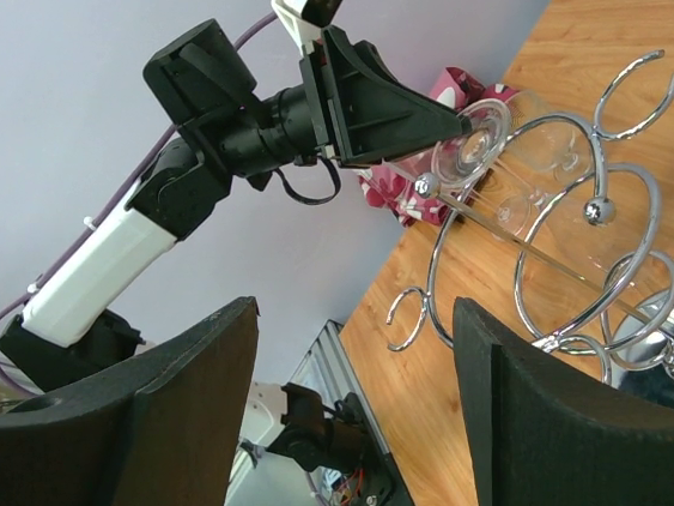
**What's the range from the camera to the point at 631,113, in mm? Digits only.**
556

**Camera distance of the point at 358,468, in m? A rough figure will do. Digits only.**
0.70

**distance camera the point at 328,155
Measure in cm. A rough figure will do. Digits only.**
38

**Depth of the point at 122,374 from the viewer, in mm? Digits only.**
93

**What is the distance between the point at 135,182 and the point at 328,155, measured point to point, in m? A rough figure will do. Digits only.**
0.19

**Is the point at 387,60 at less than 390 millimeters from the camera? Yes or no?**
no

